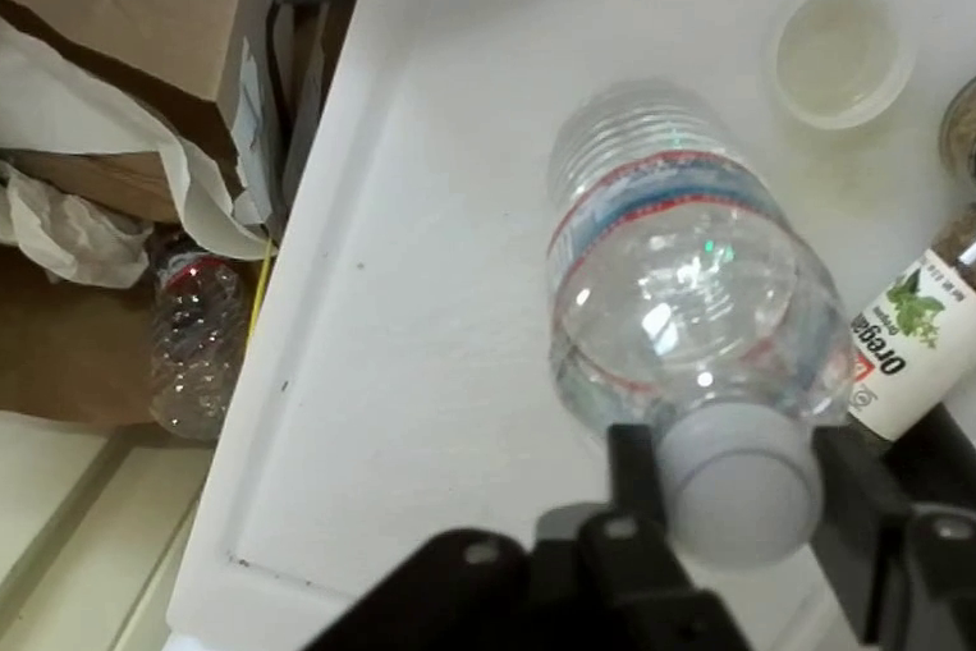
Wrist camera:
d(the paper bag at (x=15, y=348), the blue-and-white label at (x=678, y=189)):
0.530 m
object width the small translucent dish at (x=841, y=54):
0.044 m
camera-nearest of the small translucent dish at (x=841, y=54) and the white board at (x=371, y=439):
the small translucent dish
